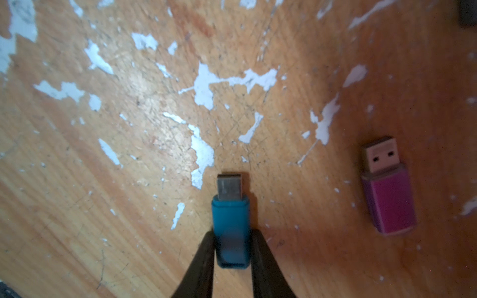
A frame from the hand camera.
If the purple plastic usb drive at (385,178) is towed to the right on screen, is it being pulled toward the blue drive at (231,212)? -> no
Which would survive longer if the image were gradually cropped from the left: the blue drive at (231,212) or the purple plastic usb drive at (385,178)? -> the purple plastic usb drive
